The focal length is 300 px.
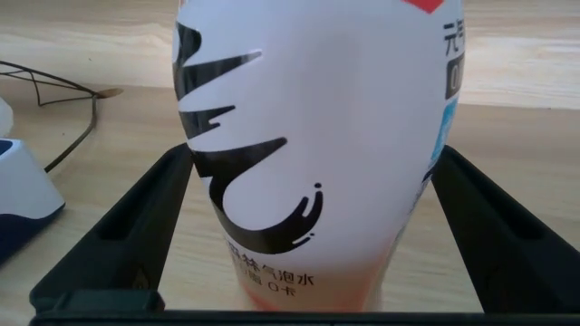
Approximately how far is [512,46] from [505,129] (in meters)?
0.097

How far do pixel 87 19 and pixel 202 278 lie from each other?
46.2 centimetres

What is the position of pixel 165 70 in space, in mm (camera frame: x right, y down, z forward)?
(-192, -145, 461)

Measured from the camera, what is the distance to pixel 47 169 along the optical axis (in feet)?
0.955

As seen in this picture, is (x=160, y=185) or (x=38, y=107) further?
(x=38, y=107)

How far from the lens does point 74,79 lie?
0.517m

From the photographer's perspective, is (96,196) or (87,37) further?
(87,37)

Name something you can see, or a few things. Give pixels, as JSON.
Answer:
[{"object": "bottle", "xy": [316, 118]}]

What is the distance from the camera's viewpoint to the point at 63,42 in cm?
47.9

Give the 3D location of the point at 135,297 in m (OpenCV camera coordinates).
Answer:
(-0.031, 0.027, 0.060)

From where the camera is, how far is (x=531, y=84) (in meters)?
0.345

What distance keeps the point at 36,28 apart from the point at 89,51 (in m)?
0.091

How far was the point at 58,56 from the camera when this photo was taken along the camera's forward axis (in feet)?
1.637

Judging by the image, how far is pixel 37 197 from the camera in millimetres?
218

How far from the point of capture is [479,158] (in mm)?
278

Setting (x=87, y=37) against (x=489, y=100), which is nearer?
(x=489, y=100)

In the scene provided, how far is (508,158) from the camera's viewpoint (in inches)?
10.84

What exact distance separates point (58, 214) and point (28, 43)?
1.430 ft
